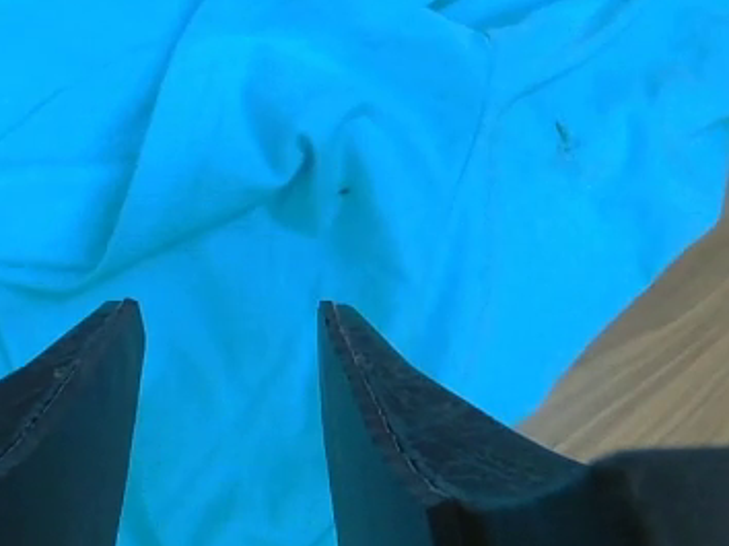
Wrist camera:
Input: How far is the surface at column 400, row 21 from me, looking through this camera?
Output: 23.8 cm.
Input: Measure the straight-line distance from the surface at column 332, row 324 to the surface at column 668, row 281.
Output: 19.9 cm.
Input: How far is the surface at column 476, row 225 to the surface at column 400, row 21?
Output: 6.5 cm.
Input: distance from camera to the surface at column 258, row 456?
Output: 22.3 cm.
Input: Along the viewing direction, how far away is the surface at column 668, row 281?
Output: 29.5 cm.
